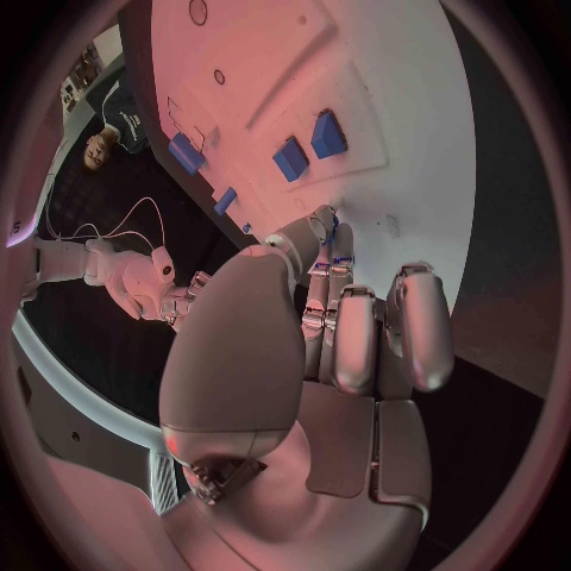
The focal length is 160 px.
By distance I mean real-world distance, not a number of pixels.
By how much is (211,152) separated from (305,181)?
0.168 meters

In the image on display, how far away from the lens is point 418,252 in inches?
4.29

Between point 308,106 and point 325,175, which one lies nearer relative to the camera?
point 308,106

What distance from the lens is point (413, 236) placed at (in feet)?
0.337

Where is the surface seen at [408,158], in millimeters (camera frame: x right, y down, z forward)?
(70, -59, 67)

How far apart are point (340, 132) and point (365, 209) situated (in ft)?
0.188

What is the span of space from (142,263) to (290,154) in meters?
0.330

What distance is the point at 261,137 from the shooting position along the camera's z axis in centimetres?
12.0

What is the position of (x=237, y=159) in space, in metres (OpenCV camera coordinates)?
(-0.063, -0.126, 0.174)

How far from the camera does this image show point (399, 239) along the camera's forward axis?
115 millimetres

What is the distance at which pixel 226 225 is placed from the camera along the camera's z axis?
1.988 ft

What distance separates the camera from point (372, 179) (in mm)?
94

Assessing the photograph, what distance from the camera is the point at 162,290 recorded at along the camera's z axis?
26.8cm

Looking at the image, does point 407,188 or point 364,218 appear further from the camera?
point 364,218

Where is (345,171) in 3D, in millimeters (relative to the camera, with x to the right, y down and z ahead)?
(40, -64, 99)

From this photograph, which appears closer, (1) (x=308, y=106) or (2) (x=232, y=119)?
(1) (x=308, y=106)

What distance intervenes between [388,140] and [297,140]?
63mm

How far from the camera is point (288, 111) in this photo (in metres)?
0.085

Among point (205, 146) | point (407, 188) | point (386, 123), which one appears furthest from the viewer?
point (205, 146)

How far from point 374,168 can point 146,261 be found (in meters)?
0.379

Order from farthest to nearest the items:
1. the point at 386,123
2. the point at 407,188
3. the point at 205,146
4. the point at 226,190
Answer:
the point at 226,190, the point at 205,146, the point at 407,188, the point at 386,123

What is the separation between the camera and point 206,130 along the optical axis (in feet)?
0.451

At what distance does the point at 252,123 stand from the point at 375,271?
173 mm
